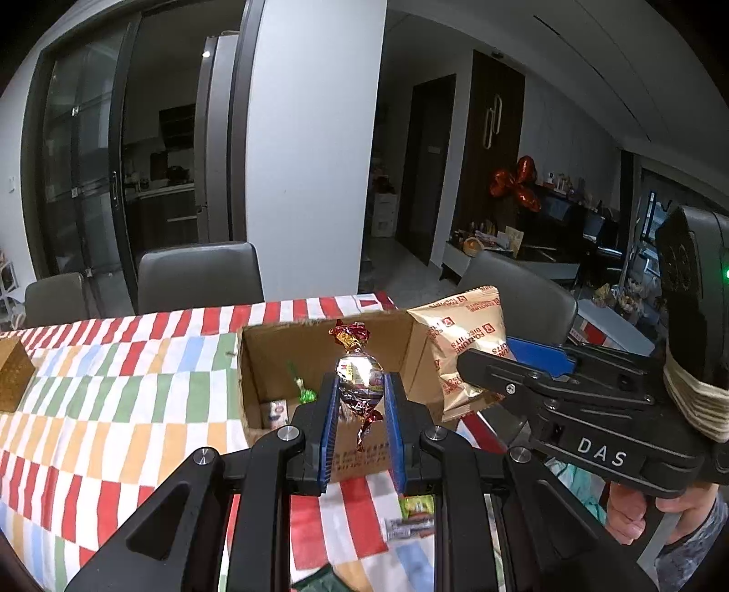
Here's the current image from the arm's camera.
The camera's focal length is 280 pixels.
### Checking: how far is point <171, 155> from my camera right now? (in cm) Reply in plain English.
It's 247 centimetres away.

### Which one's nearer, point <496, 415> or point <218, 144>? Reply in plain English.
Closer: point <496, 415>

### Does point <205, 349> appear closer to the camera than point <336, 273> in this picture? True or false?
true

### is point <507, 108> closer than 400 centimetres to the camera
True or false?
true

